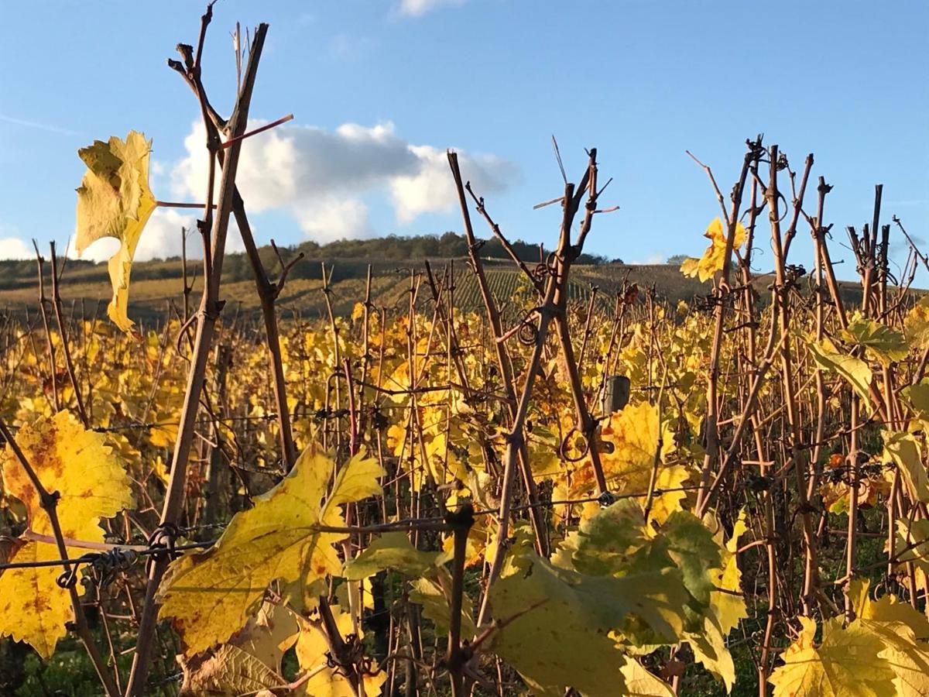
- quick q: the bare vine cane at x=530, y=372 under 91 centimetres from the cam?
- No.
